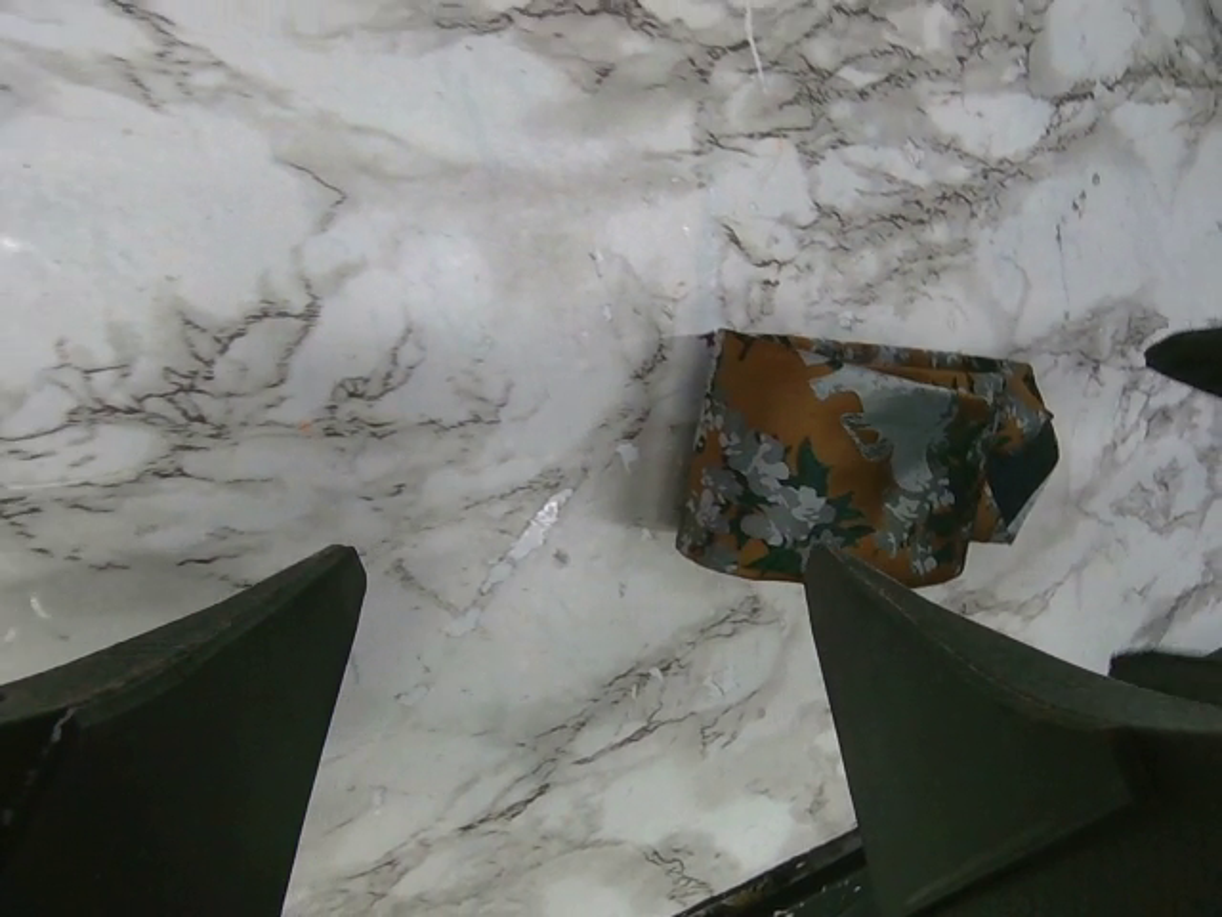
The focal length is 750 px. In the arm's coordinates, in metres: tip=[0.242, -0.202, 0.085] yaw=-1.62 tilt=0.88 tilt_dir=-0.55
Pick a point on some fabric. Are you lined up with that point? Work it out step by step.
Fabric: pixel (898, 457)
Where the gripper would land, going straight down: (464, 504)
Offset right in the image ≈ 0.106 m
Offset up in the image ≈ 0.013 m
Image right, in the arm's axes = (cos(yaw), sin(yaw)) = (cos(-1.62), sin(-1.62)) = (-0.049, -0.999)
Image up, in the arm's axes = (-sin(yaw), cos(yaw)) = (0.999, -0.049)
Move = offset right · image right + offset up · image up = 0.106 · (-0.049, -0.999) + 0.013 · (0.999, -0.049) = (0.008, -0.107) m
Goal = tip + move = (0.242, -0.202) + (0.008, -0.107) = (0.250, -0.309) m
Distance to move = √(0.008² + (-0.107)²) = 0.107 m
Lined up (within 0.02 m)? 0.107 ≥ 0.02, so no
